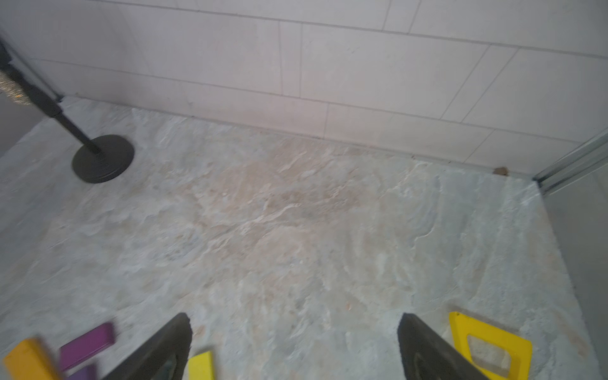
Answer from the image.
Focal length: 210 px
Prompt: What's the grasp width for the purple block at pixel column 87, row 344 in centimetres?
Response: 3

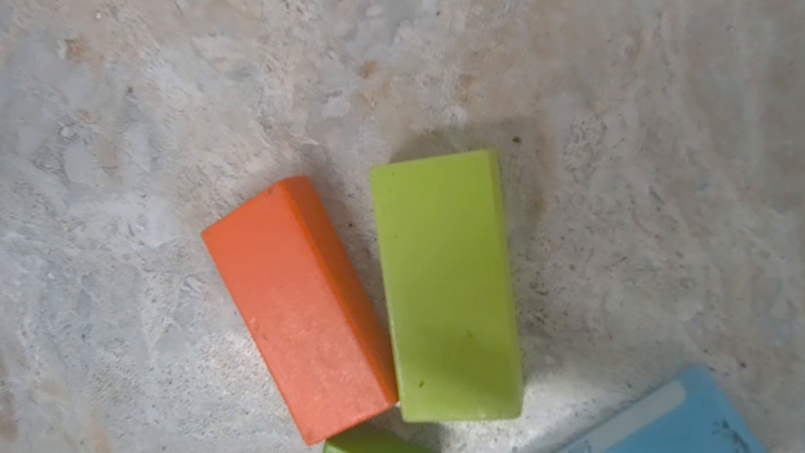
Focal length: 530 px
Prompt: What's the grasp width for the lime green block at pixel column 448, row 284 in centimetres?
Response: 3

